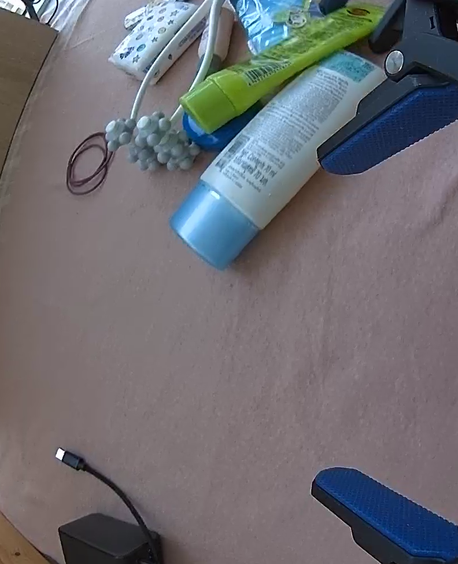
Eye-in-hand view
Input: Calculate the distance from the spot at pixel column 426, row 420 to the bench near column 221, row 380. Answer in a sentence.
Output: As the crow flies, the spot at pixel column 426, row 420 to the bench near column 221, row 380 is 10.7 centimeters.
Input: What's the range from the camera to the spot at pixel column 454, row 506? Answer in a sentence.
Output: Relative to the camera, the spot at pixel column 454, row 506 sits at a depth of 11.8 centimeters.
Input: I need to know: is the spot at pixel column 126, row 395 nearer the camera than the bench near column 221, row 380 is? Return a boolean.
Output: False
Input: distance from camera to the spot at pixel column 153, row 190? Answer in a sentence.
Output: The camera is separated from the spot at pixel column 153, row 190 by 22.9 centimeters.
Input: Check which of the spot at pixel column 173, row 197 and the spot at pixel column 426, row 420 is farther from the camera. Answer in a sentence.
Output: Of the spot at pixel column 173, row 197 and the spot at pixel column 426, row 420, the more remote from the camera is the spot at pixel column 173, row 197.
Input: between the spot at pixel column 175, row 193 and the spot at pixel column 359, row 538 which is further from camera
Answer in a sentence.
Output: Of the spot at pixel column 175, row 193 and the spot at pixel column 359, row 538, the camera is farther from the spot at pixel column 175, row 193.
